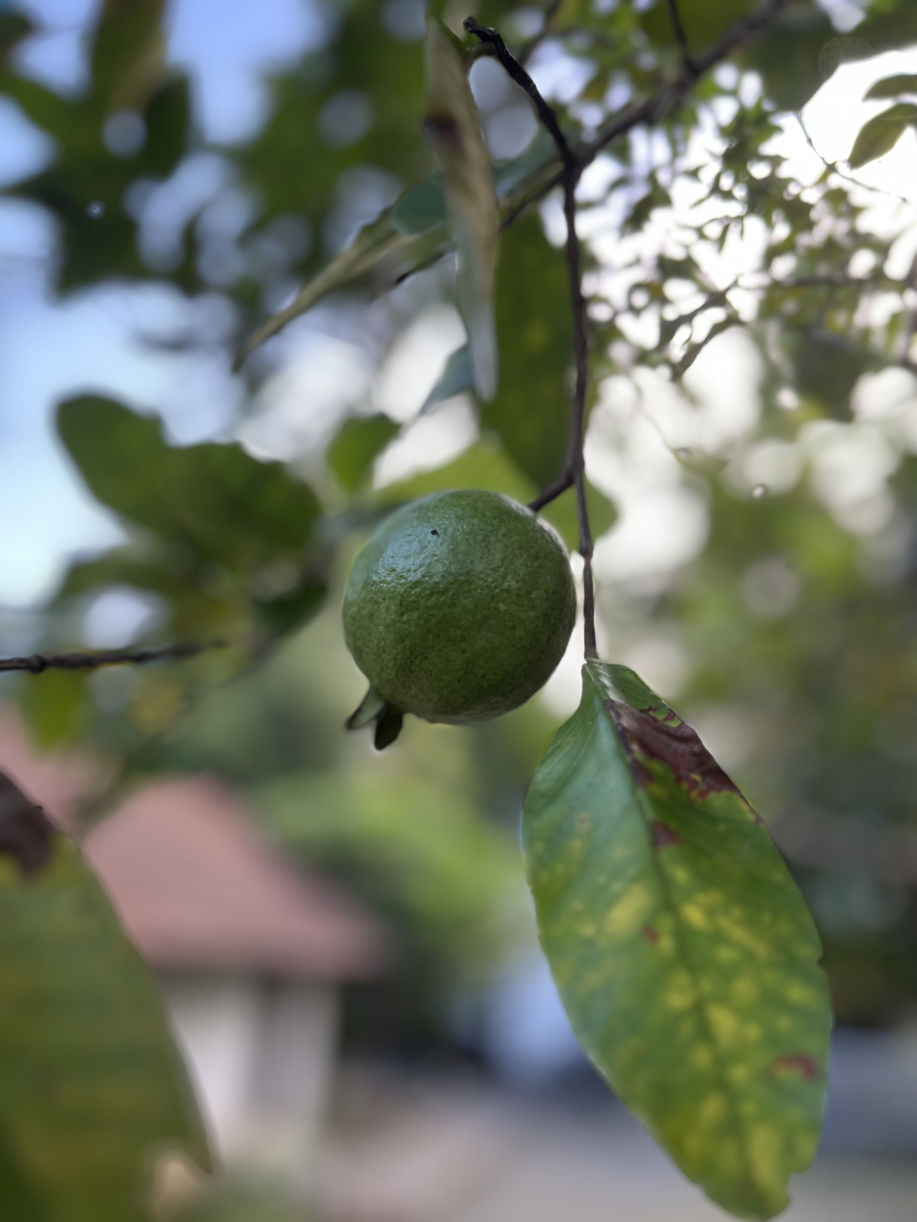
Operator: i need the depth for the green guava fruit
Reply in plain English.
Robot: 253 mm from the camera.
Operator: How far is point column 710, row 201 from me, looking through this camera? Reply in plain English.
Robot: Roughly 291 mm.
Operator: Depth of point column 841, row 222 from the viewer? Reply in plain English.
Robot: Maybe 299 mm.
Operator: What's the difference between how far point column 674, row 107 is and how far point column 23, row 971 is from the camera? Reply in plain English.
Robot: 114 mm, approximately.
Operator: Next, the distance between the green guava fruit at column 456, row 611 and point column 841, row 222. Reply in plain English.
Robot: Best guess: 123 mm.
